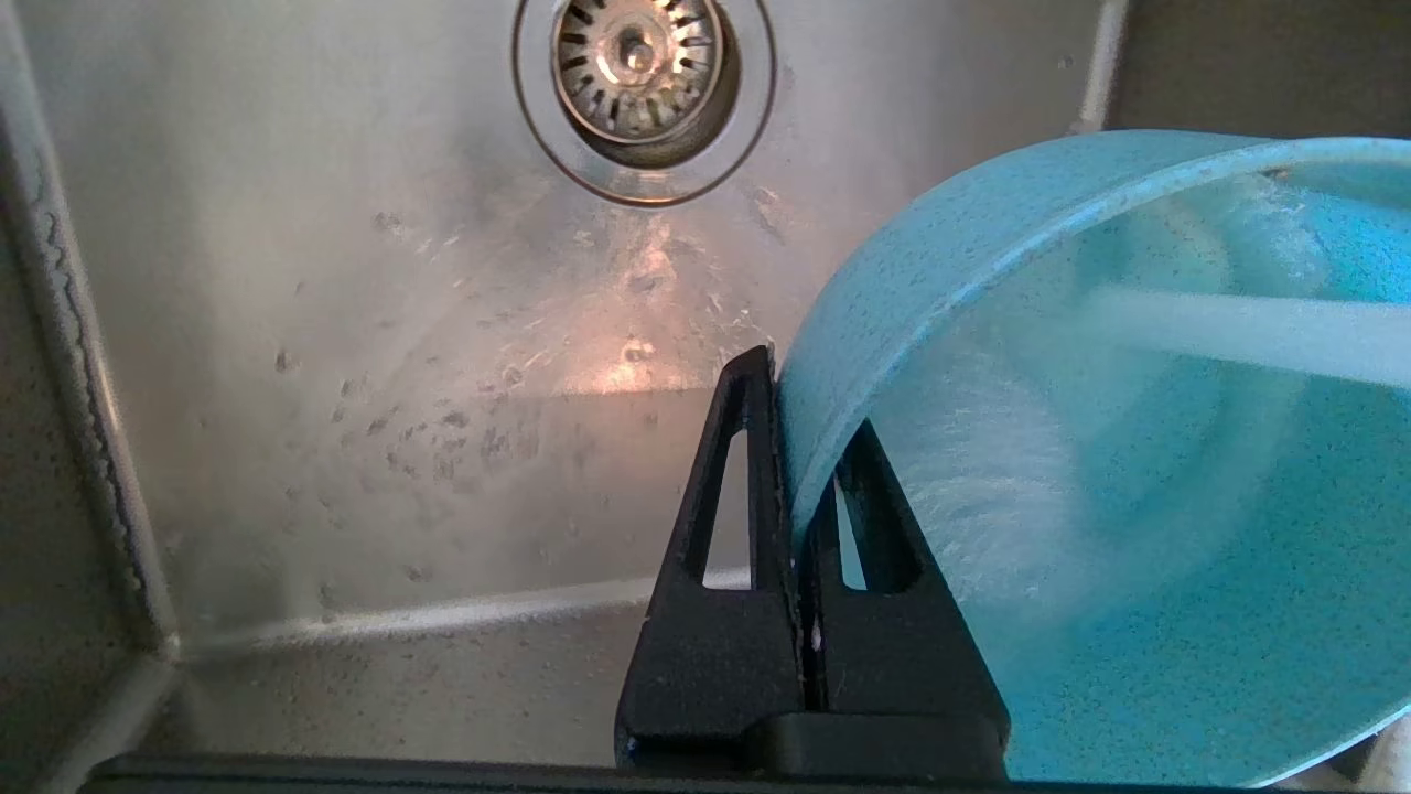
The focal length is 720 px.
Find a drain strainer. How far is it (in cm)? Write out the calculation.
Pixel: (639, 45)
Edges: (555, 72), (719, 72)
Apparent size = 719 - 555 = 164 px
Actual size ≈ 7.2 cm
Distance from the camera = focal length × actual size / apparent size = 720 × 7.2 / 164 = 31.6 cm
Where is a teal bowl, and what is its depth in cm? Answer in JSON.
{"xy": [1163, 478], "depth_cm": 17.7}
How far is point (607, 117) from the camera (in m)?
0.317
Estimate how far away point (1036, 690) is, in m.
0.174
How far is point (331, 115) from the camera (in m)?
0.289
